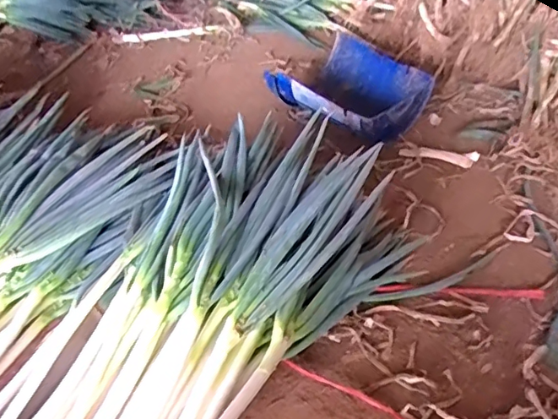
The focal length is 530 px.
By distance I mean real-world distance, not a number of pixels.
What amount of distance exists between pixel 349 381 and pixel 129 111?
1177 millimetres

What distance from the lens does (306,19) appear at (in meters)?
2.221

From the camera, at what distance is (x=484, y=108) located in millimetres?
1598

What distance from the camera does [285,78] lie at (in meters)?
1.538

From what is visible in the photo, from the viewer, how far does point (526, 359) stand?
37.01 inches

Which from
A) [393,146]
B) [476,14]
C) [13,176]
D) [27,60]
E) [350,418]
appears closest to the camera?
[350,418]

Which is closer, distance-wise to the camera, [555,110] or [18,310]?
[18,310]

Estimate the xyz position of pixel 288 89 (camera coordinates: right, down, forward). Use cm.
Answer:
(2.7, -34.9, 154.4)

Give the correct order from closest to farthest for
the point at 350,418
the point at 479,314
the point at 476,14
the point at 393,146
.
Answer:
the point at 350,418 < the point at 479,314 < the point at 393,146 < the point at 476,14

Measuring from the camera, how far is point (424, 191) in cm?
130.9

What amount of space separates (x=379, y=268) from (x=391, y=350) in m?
0.152

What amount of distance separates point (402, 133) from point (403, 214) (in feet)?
1.193

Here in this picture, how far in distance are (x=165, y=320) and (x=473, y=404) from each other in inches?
20.95

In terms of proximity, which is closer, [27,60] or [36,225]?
[36,225]

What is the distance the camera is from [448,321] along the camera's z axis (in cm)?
101.5

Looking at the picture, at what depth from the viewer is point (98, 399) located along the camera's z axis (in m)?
0.799

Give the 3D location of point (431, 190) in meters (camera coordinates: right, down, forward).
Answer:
(0.380, -0.047, 1.317)

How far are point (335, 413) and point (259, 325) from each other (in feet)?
0.686

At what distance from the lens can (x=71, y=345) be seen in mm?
856

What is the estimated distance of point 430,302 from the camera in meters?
1.046

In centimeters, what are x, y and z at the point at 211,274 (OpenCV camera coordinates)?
(-10.9, 10.4, 85.0)

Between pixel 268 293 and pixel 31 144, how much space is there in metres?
0.884
